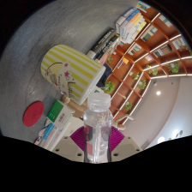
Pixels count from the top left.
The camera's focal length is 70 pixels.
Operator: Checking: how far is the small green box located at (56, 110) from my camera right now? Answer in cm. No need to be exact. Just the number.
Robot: 23
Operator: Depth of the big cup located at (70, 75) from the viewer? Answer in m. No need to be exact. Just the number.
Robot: 0.09
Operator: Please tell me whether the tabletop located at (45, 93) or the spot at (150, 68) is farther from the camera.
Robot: spot at (150, 68)
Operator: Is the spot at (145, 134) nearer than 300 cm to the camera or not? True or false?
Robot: True.
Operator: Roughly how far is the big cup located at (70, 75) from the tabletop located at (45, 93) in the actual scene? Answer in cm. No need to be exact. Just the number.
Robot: 12
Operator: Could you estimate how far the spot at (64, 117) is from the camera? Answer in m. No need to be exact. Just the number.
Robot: 0.23
